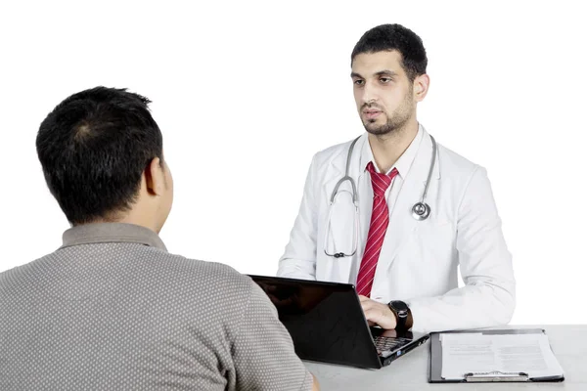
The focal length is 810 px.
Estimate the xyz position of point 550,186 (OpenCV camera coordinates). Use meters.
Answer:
(1.39, -0.05, 4.38)

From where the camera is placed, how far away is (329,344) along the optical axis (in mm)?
1972

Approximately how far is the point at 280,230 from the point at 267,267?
0.23 m

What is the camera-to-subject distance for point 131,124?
1.36 metres

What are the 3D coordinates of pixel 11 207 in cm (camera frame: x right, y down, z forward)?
(-158, 7, 455)

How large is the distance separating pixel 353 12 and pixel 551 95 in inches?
45.3

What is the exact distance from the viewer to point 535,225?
172 inches

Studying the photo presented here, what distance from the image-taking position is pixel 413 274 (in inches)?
107

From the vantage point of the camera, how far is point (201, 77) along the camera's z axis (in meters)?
4.57

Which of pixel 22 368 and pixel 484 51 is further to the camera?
pixel 484 51

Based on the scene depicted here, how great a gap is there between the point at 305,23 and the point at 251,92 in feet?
1.58

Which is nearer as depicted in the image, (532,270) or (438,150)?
(438,150)

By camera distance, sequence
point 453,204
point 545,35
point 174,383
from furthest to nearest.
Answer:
point 545,35 → point 453,204 → point 174,383

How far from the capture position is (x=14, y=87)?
179 inches

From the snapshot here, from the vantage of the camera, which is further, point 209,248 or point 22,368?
point 209,248

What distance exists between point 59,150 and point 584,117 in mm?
3578

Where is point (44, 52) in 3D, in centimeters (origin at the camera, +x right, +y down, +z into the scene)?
(-139, -80, 452)

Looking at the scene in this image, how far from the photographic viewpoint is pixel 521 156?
4.36 meters

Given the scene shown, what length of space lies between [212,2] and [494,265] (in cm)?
262

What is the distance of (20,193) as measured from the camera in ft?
15.0

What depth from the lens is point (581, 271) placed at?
171 inches

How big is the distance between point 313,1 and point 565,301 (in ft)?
7.00

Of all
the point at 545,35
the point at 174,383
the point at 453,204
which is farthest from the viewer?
the point at 545,35
